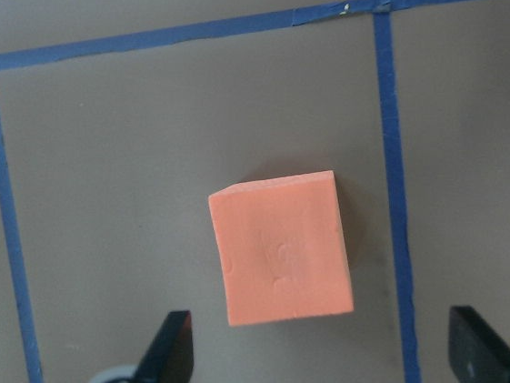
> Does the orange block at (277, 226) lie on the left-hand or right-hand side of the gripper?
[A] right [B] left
B
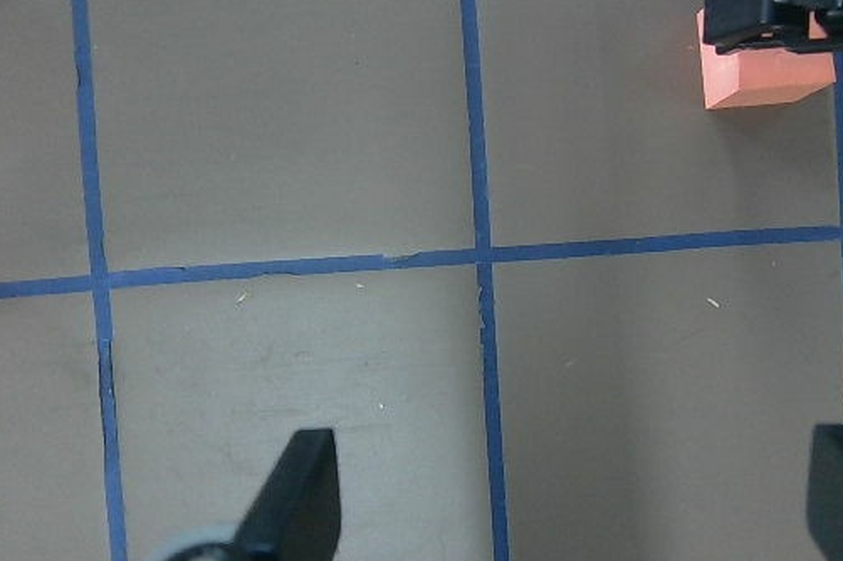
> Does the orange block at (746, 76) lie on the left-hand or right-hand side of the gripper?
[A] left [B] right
B
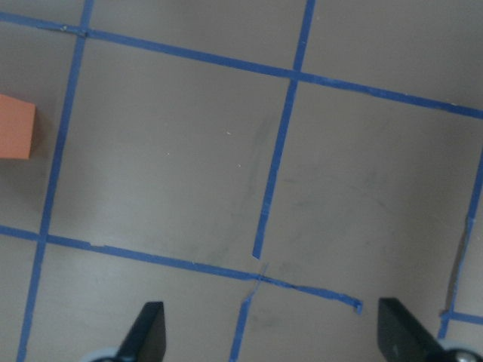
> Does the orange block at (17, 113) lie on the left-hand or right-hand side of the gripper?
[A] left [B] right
A
